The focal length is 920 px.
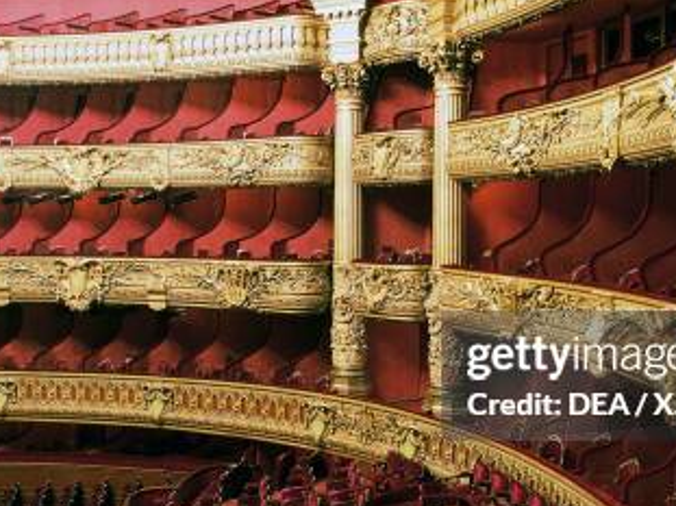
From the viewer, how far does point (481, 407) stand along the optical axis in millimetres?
9733

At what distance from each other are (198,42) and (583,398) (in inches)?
274

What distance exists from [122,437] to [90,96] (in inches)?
209

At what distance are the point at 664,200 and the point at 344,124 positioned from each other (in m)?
4.40

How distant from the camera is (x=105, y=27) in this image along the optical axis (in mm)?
13262

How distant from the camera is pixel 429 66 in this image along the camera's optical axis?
1016 cm

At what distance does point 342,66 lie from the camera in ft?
36.9

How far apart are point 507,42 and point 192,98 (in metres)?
5.29

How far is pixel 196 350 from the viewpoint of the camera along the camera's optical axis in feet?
45.6

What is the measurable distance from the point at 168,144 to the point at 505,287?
5992mm

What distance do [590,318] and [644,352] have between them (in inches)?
30.7

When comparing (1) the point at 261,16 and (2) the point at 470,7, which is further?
(1) the point at 261,16

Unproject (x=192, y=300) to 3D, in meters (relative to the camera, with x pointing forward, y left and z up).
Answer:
(12.42, 1.98, -0.65)

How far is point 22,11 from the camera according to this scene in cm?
1424

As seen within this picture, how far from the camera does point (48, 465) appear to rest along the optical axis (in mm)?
13400

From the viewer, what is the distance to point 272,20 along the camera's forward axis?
39.0 feet

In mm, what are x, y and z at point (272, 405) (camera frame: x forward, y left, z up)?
(11873, 844, -1960)

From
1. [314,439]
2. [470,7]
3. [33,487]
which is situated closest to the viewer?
[470,7]

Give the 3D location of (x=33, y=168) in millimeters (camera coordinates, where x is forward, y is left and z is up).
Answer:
(13020, 4357, 1215)

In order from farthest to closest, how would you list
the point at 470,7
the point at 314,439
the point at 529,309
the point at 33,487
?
the point at 33,487
the point at 314,439
the point at 470,7
the point at 529,309

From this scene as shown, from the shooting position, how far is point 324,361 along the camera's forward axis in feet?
42.2

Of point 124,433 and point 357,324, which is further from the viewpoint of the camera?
point 124,433
